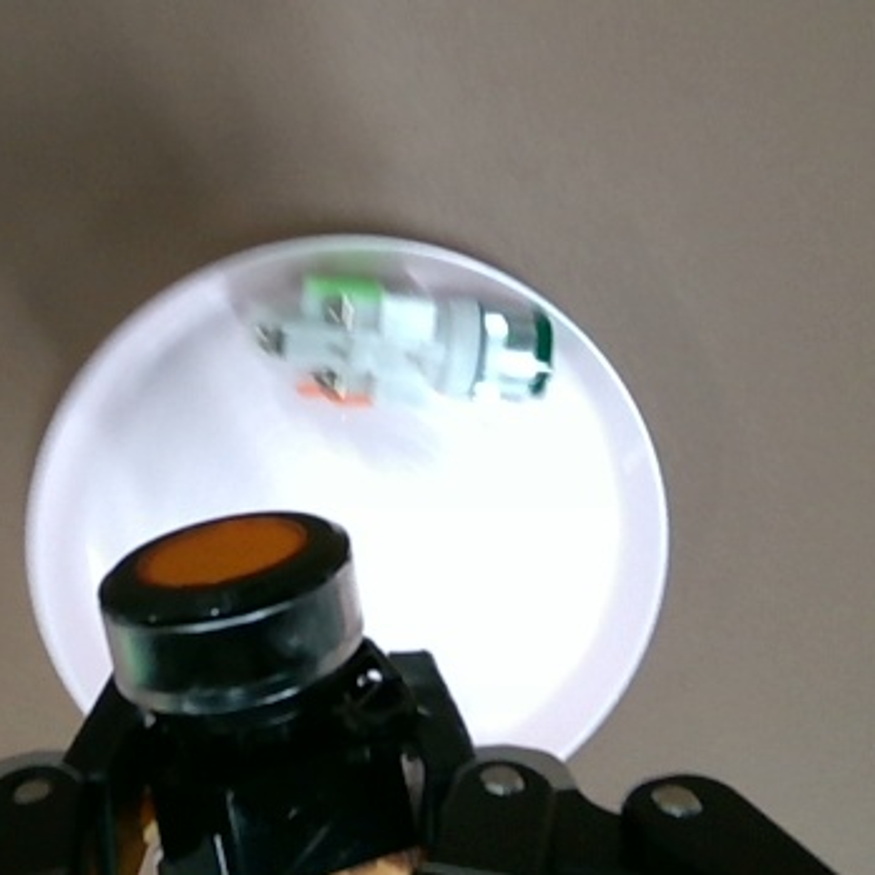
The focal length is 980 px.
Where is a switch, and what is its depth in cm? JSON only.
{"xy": [230, 607], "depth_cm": 12.2}
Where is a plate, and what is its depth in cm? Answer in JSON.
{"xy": [566, 554], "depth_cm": 29.7}
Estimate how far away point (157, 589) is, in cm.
12.6
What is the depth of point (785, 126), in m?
0.280
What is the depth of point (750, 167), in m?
0.282
